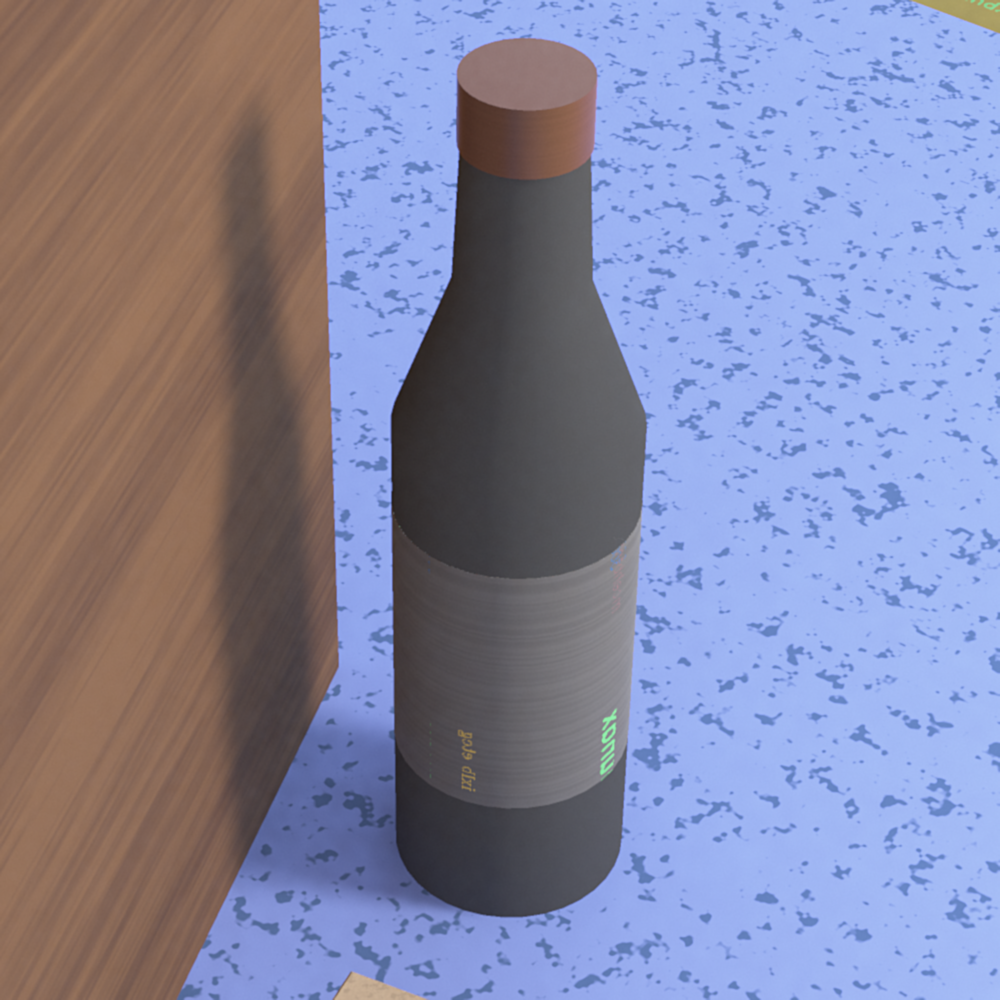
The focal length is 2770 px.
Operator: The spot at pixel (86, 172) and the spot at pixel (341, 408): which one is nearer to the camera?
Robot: The spot at pixel (86, 172)
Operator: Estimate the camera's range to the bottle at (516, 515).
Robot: Approx. 62.7 centimeters
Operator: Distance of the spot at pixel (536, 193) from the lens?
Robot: Approx. 59.1 centimeters
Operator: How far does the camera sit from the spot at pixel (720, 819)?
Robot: Approx. 74.0 centimeters
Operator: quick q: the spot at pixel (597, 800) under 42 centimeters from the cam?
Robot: No
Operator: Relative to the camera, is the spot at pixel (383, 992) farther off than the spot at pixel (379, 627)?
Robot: No
